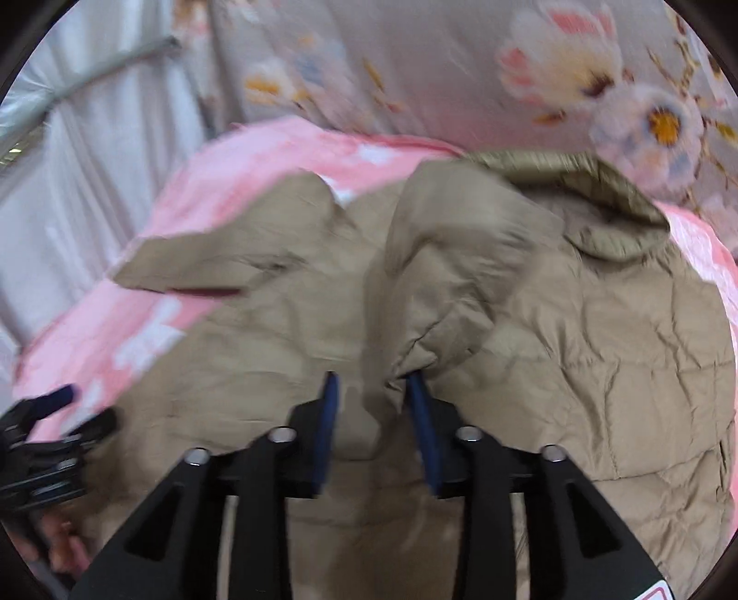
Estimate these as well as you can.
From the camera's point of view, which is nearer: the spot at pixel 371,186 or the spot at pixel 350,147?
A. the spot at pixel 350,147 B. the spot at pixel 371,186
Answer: B. the spot at pixel 371,186
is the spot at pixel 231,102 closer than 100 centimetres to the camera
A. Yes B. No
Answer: A. Yes
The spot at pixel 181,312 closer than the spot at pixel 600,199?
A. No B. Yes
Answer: A. No
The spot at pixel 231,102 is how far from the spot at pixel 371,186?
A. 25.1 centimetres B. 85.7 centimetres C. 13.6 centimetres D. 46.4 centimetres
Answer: D. 46.4 centimetres
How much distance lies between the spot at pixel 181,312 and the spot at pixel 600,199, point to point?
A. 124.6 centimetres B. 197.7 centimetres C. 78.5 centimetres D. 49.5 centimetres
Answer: D. 49.5 centimetres
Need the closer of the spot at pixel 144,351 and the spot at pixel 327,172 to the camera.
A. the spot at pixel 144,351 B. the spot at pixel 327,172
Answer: A. the spot at pixel 144,351
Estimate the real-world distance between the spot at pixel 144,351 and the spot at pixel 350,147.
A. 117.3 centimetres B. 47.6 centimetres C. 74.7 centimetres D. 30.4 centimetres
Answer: B. 47.6 centimetres
